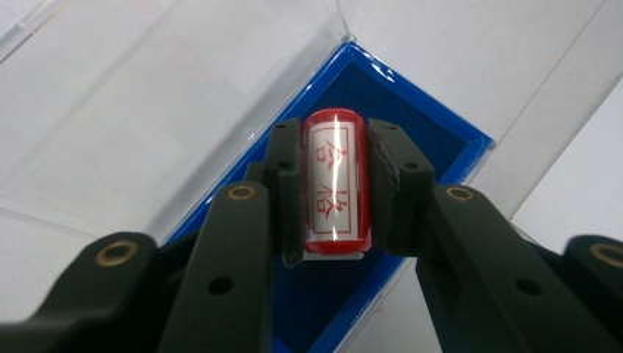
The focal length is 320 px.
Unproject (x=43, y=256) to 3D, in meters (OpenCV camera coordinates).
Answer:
(-0.130, 0.039, 0.153)

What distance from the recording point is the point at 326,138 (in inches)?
4.10

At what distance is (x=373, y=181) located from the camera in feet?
0.34

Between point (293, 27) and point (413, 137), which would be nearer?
point (413, 137)

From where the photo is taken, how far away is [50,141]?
0.542ft

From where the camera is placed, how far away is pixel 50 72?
6.86 inches

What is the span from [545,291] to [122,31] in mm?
216

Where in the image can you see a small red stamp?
[334,183]

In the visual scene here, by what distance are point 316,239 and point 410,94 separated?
8.6 centimetres

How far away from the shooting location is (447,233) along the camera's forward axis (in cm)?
7.0

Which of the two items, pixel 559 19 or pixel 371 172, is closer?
pixel 371 172

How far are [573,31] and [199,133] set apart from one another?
0.666 feet

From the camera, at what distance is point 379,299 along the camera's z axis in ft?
0.47

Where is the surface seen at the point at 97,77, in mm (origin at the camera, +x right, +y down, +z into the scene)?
(-116, -54, 172)

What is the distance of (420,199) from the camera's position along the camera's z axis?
8.3 centimetres

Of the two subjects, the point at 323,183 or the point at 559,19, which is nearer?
the point at 323,183

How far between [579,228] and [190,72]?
0.21 metres

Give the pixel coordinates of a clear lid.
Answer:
(149, 111)

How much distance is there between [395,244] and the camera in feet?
0.30
